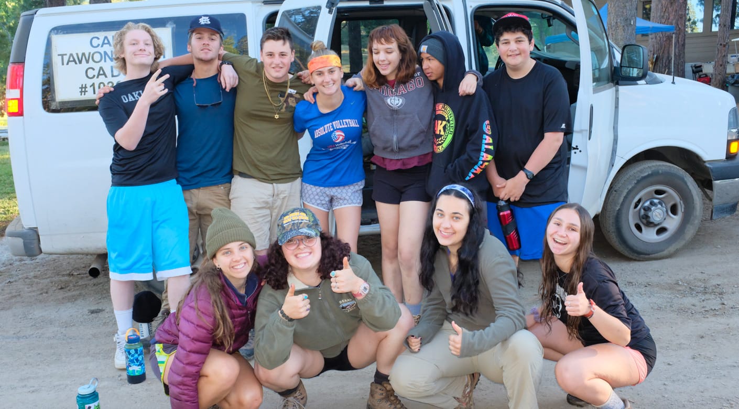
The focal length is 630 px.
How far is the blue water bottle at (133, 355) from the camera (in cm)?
347.5
